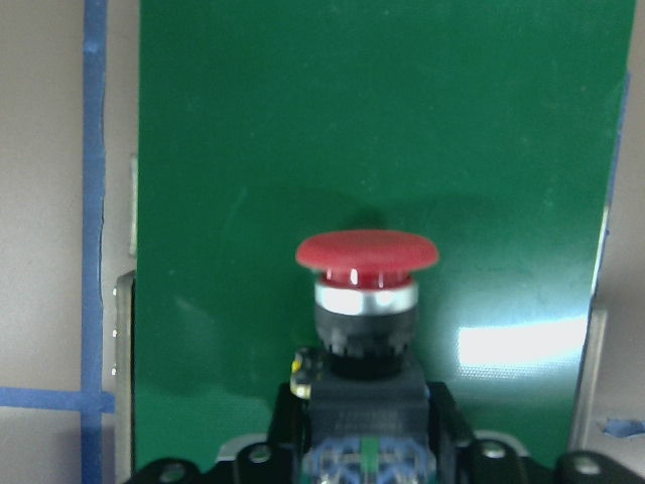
Please estimate the fingertips' distance from the red-capped button. Answer: Roughly 6.4 cm.
